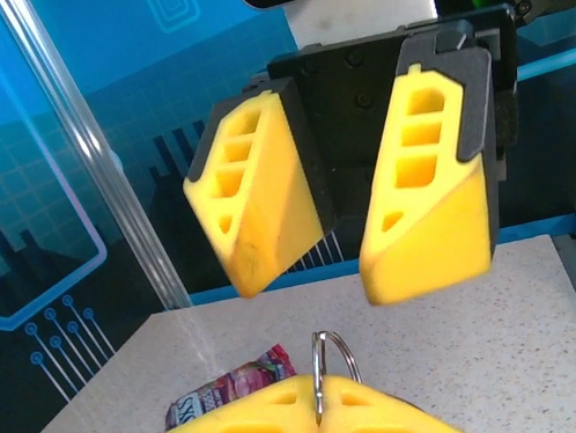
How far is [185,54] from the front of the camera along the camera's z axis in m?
0.724

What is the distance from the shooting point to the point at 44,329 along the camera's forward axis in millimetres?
682

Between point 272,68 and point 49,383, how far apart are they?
68.1 centimetres

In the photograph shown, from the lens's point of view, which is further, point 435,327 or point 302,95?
point 435,327

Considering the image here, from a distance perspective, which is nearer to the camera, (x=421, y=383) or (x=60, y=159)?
(x=421, y=383)

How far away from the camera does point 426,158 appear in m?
0.105

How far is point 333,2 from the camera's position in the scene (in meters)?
0.147

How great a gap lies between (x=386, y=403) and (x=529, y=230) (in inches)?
25.71

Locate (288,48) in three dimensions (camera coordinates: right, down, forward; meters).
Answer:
(0.002, -0.245, 0.669)

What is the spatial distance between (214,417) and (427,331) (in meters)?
0.471

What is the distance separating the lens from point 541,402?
35.4 centimetres

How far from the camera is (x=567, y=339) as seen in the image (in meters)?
0.405

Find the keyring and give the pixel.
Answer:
(332,358)

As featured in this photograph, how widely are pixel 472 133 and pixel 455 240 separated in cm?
2.5

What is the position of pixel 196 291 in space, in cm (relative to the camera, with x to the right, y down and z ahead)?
(-18.4, 15.1, 91.3)

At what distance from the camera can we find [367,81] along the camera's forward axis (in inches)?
5.93

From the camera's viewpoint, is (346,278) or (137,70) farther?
(137,70)

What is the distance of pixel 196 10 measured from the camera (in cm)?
69.2
